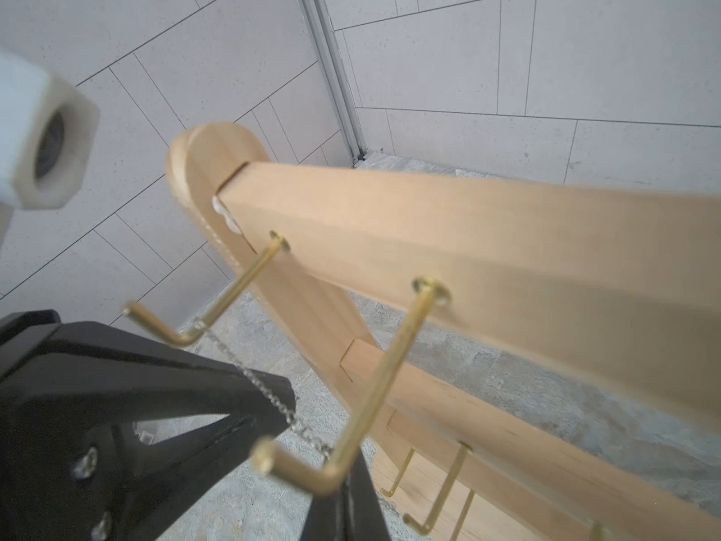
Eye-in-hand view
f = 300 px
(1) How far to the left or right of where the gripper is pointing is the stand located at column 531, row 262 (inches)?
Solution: Roughly 0.9 inches right.
